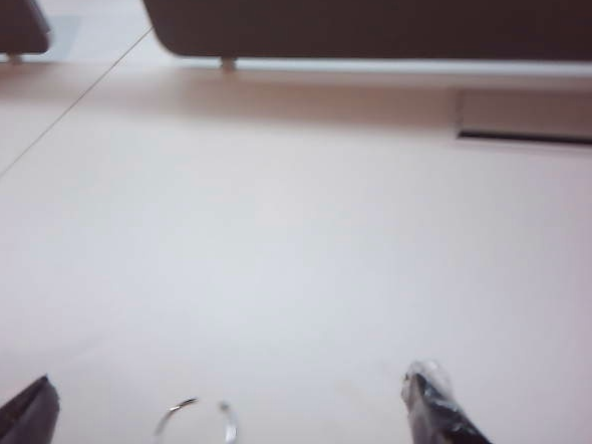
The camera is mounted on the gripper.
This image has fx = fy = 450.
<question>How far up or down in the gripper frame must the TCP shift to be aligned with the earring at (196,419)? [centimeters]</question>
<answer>21 centimeters down</answer>
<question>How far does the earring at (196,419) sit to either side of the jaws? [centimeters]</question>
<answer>5 centimeters left</answer>
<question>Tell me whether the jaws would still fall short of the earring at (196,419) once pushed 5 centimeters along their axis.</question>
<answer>yep</answer>
